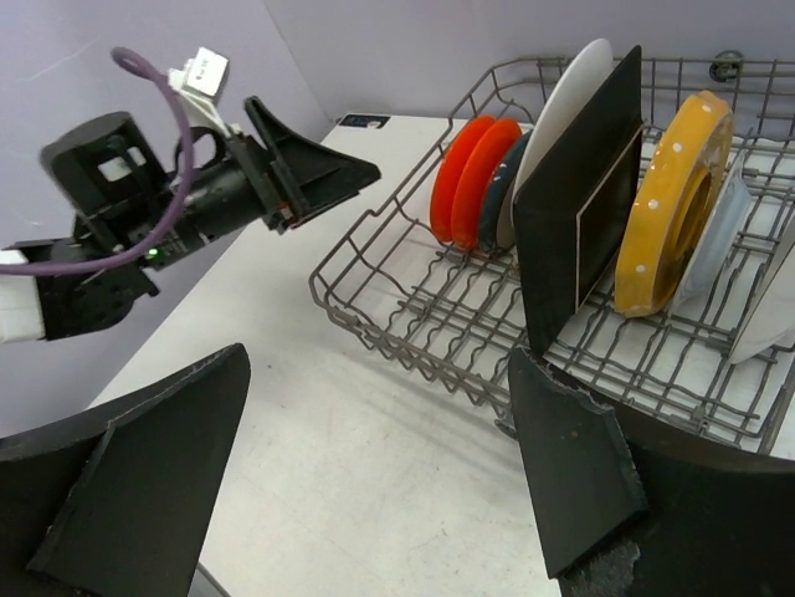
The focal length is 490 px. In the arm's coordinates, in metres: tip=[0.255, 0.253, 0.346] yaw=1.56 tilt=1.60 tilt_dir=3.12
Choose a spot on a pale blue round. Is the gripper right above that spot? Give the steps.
Pale blue round: pixel (731, 236)
Where the gripper would land: (542, 582)
Error right in the image ~ 0.199 m
Error up in the image ~ 0.199 m
Image right, in the arm's axes = (cos(yaw), sin(yaw)) = (cos(1.56), sin(1.56)) = (0.011, 1.000)
Image up, in the arm's axes = (-sin(yaw), cos(yaw)) = (-1.000, 0.011)
Move = error right * image right + error up * image up = 0.199 * (0.011, 1.000) + 0.199 * (-1.000, 0.011) = (-0.197, 0.201) m
New position = tip + move = (0.255, 0.253) + (-0.197, 0.201) = (0.058, 0.454) m
Distance to move = sqrt((-0.197)**2 + 0.201**2) = 0.281 m
Lined up (within 0.02 m)? 0.281 >= 0.02, so no
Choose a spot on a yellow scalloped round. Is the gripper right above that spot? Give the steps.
Yellow scalloped round: pixel (676, 188)
Where the gripper would land: (542, 582)
Error right in the image ~ 0.158 m
Error up in the image ~ 0.200 m
Image right, in the arm's axes = (cos(yaw), sin(yaw)) = (cos(1.56), sin(1.56)) = (0.011, 1.000)
Image up, in the arm's axes = (-sin(yaw), cos(yaw)) = (-1.000, 0.011)
Move = error right * image right + error up * image up = 0.158 * (0.011, 1.000) + 0.200 * (-1.000, 0.011) = (-0.198, 0.160) m
New position = tip + move = (0.255, 0.253) + (-0.198, 0.160) = (0.057, 0.413) m
Distance to move = sqrt((-0.198)**2 + 0.160**2) = 0.255 m
Lined up (within 0.02 m)? 0.255 >= 0.02, so no
